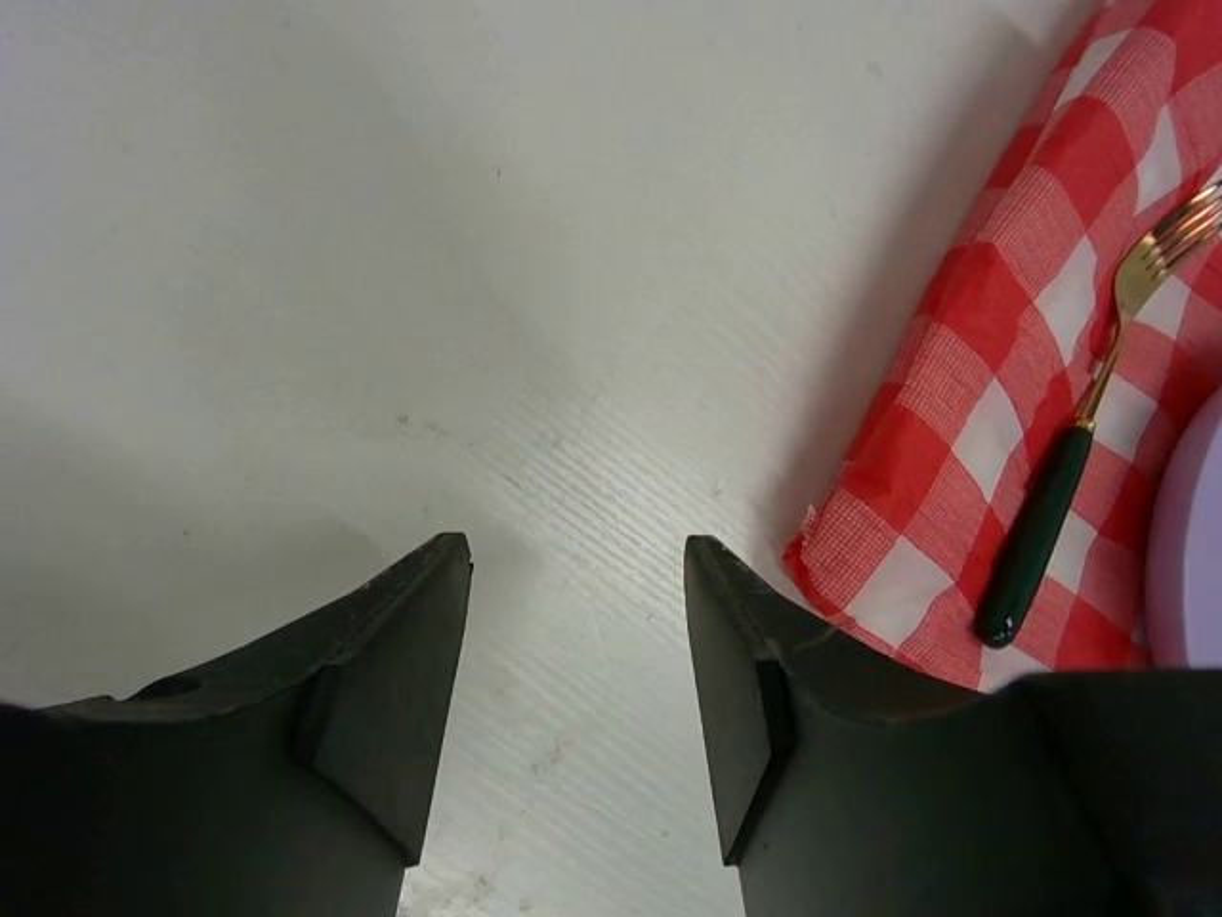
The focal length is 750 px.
width of the green handle in scene:
0.014 m.
the cloth depth estimate:
0.223 m.
the fork camera depth:
0.276 m.
